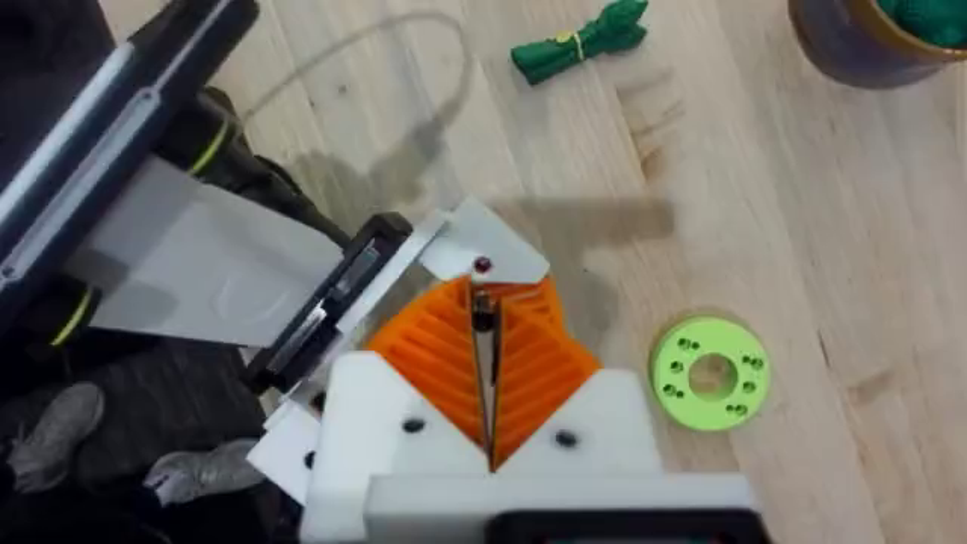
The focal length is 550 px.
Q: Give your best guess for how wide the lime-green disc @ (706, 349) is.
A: approx. 8.9 cm
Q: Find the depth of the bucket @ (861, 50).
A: approx. 35.8 cm
